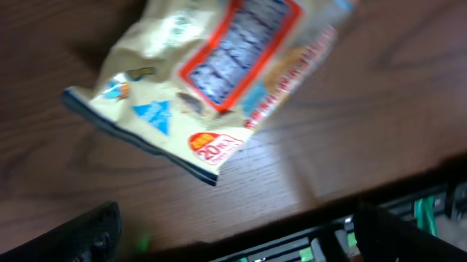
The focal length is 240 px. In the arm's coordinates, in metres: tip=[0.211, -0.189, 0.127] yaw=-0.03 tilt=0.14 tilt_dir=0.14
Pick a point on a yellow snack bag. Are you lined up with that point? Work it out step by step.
Yellow snack bag: at (206, 64)
Where the gripper would land: (218, 132)
Error right in the image ≈ -0.006 m
Error up in the image ≈ 0.045 m
Image right, in the arm's axes = (cos(yaw), sin(yaw)) = (cos(-0.03), sin(-0.03)) = (1.000, -0.030)
Image up, in the arm's axes = (-sin(yaw), cos(yaw)) = (0.030, 1.000)
Move = error right × image right + error up × image up = -0.006 × (1.000, -0.030) + 0.045 × (0.030, 1.000) = (-0.005, 0.045) m
Goal = tip + move = (0.211, -0.189) + (-0.005, 0.045) = (0.206, -0.144) m
Distance to move = √((-0.005)² + 0.045²) = 0.045 m
Lined up (within 0.02 m)? 0.045 ≥ 0.02, so no
